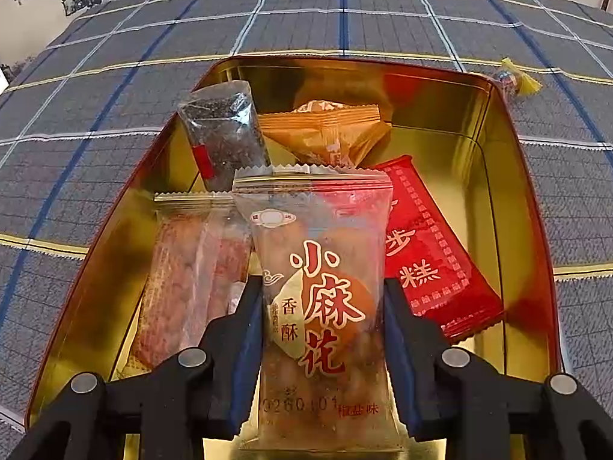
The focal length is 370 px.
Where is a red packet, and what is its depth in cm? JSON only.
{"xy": [424, 254], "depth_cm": 16.5}
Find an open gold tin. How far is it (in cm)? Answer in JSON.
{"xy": [526, 218], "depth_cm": 14.3}
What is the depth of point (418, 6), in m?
0.403
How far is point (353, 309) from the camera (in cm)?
10.4
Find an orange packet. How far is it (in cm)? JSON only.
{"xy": [328, 134], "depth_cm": 20.0}
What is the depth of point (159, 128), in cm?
25.6
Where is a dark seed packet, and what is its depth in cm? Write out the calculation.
Position in the image: (226, 134)
Opposite edges: (193, 147), (257, 123)
Span in pixels = sqrt((257 - 193)**2 + (147 - 123)**2) = 68 px
True span ~ 3.4 cm
Distance from the camera = focal length * true span / span in pixels = 370 * 3.4 / 68 = 18.5 cm
